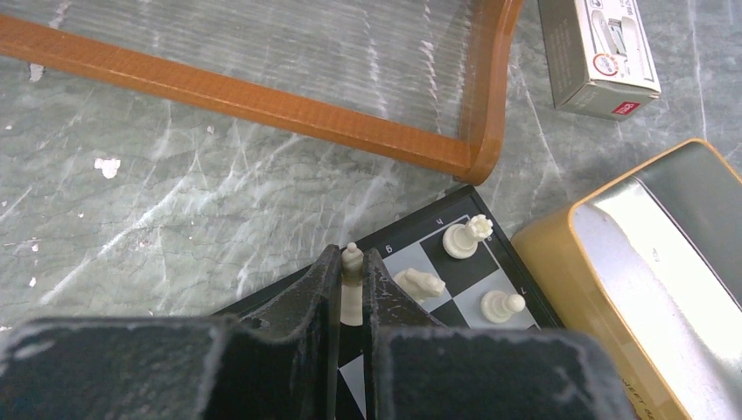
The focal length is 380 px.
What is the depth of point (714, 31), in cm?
32.9
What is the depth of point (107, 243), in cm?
17.9
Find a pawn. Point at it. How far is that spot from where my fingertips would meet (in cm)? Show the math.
Where the fingertips would meet: at (354, 256), depth: about 14.9 cm
Pawn: at (500, 305), depth: about 17.9 cm
Ahead = object depth - fingertip depth = 17.9 - 14.9 = 3.0 cm
Right of the fingertips: about 6.8 cm
Down from the fingertips: about 2.7 cm
Total distance = sqrt(ahead^2 + right^2 + down^2) = sqrt(3.0^2 + 6.8^2 + 2.7^2) = 7.9 cm
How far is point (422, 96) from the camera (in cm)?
24.2
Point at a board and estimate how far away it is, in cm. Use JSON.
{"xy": [408, 242], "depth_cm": 19.0}
